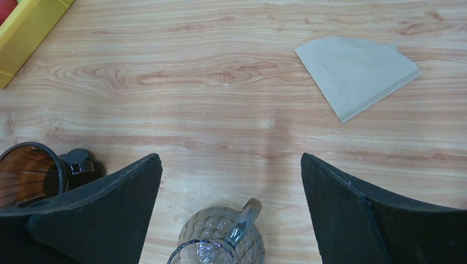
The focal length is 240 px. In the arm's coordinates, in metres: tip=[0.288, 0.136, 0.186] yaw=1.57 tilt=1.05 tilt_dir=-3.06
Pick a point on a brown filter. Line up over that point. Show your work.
Brown filter: at (30, 178)
Where the gripper would land: (248, 165)
Gap right in the picture ~ -0.300 m
Gap up in the picture ~ -0.016 m
Picture right, in the arm's axes = (cos(yaw), sin(yaw)) = (cos(1.57), sin(1.57)) = (0.001, 1.000)
Picture up, in the arm's axes = (-sin(yaw), cos(yaw)) = (-1.000, 0.001)
Move = gap right * picture right + gap up * picture up = -0.300 * (0.001, 1.000) + (-0.016) * (-1.000, 0.001) = (0.016, -0.300) m
Goal = tip + move = (0.288, 0.136) + (0.016, -0.300) = (0.304, -0.164) m
Distance to move = sqrt(0.016**2 + (-0.300)**2) = 0.300 m
Lined up before moving (within 0.02 m)? 0.300 >= 0.02, so no
